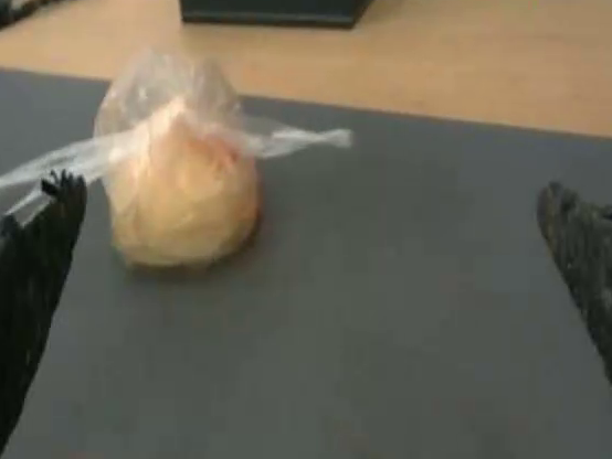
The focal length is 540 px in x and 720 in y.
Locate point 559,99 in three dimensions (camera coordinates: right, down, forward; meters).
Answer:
(0.178, -0.069, 0.392)

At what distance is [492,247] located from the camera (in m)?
0.285

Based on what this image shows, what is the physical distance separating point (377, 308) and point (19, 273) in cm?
18.9

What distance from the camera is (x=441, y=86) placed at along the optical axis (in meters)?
0.421

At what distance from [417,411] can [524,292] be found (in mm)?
78

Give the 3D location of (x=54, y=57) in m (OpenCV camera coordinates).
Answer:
(-0.267, -0.136, 0.544)

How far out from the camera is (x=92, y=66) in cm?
52.0

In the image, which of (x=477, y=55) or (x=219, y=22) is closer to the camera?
(x=477, y=55)

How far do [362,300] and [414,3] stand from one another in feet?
1.241

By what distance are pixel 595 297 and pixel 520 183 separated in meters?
0.224

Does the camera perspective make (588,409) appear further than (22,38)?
No

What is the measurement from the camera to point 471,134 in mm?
365

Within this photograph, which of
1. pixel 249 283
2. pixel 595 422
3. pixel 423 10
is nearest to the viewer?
pixel 595 422

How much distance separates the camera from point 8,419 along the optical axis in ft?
0.290

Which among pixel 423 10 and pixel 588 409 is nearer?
pixel 588 409

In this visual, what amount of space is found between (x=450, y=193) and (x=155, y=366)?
0.596ft

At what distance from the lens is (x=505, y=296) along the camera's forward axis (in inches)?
10.29

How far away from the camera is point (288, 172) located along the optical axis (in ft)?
1.137

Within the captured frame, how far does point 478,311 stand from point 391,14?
0.349 metres

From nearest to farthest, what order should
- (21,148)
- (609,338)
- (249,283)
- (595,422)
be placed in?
(609,338)
(595,422)
(249,283)
(21,148)

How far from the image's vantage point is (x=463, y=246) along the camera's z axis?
28.6 cm

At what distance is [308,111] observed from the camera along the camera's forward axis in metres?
0.404

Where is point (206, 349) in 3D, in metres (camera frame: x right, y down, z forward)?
(-0.047, 0.041, 0.247)
